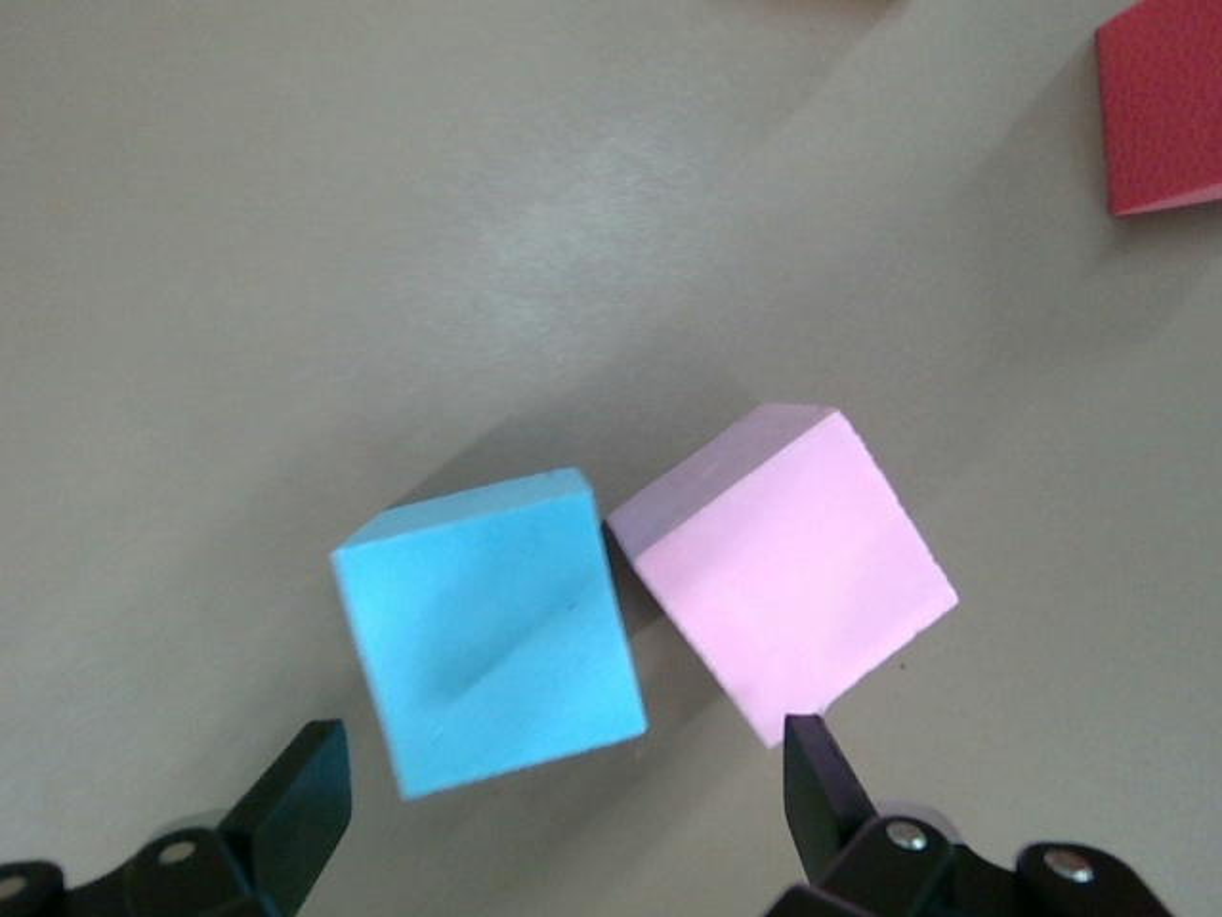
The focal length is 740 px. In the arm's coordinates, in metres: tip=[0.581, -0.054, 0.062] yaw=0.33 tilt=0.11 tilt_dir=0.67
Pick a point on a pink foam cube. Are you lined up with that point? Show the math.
Pink foam cube: pixel (789, 574)
Spot straight below the gripper: (566, 719)
Gap right in the image ≈ 0.052 m
Gap up in the image ≈ 0.032 m
Image right, in the arm's axes = (cos(yaw), sin(yaw)) = (cos(0.33), sin(0.33)) = (0.946, 0.324)
Image up, in the arm's axes = (-sin(yaw), cos(yaw)) = (-0.324, 0.946)
Move = gap right * image right + gap up * image up = 0.052 * (0.946, 0.324) + 0.032 * (-0.324, 0.946) = (0.039, 0.047) m
New position = tip + move = (0.581, -0.054) + (0.039, 0.047) = (0.620, -0.007) m
Distance to move = sqrt(0.039^2 + 0.047^2) = 0.061 m
Lined up (within 0.02 m)? 0.061 >= 0.02, so no
